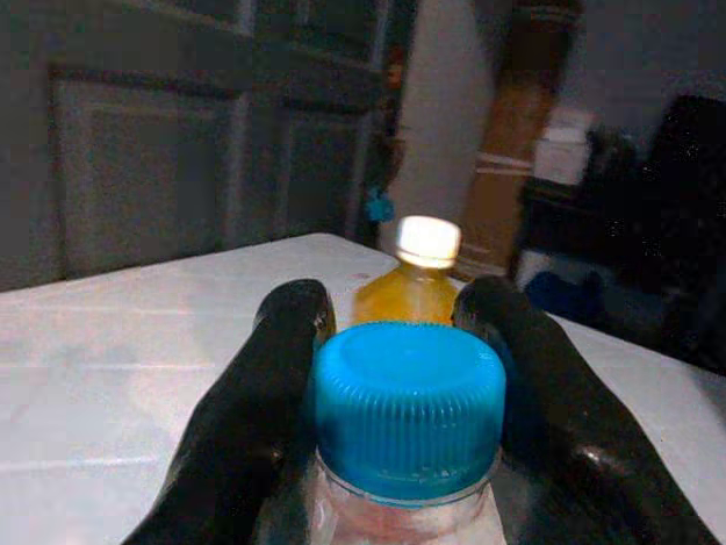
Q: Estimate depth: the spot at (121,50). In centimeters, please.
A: Estimated at 52.6 centimeters.
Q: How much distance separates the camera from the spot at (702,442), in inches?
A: 18.3 inches, roughly.
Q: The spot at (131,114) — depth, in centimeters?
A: It's roughly 55.7 centimeters from the lens.
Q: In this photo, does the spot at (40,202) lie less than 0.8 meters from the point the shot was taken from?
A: Yep
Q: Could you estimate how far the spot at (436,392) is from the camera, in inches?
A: It's about 2.6 inches away.
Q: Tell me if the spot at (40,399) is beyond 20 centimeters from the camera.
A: Yep
